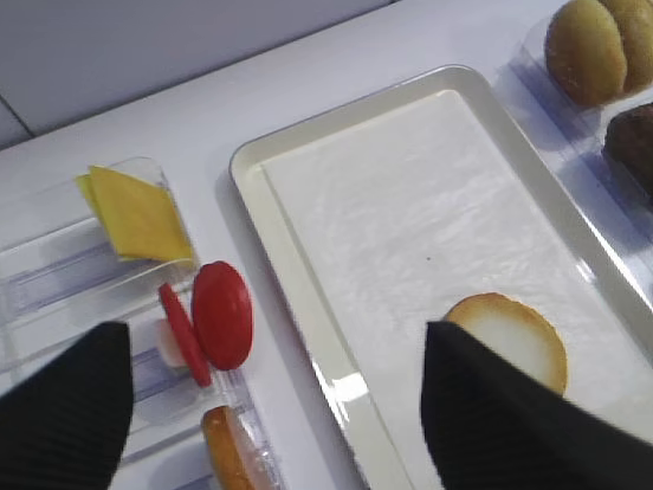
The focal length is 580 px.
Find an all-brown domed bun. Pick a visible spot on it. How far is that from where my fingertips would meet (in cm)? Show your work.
Where the fingertips would meet: pixel (280, 362), depth ≈ 12.1 cm
All-brown domed bun: pixel (586, 60), depth ≈ 47.7 cm
Ahead = object depth − fingertip depth = 47.7 − 12.1 = 35.6 cm
Right of the fingertips ≈ 25.2 cm
Down from the fingertips ≈ -16.5 cm
Straight-line distance = √(ahead² + right² + down²) = √(35.6² + 25.2² + (-16.5)²) = 46.6 cm
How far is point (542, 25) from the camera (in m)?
0.583
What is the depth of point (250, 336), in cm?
41.9
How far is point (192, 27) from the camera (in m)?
0.545
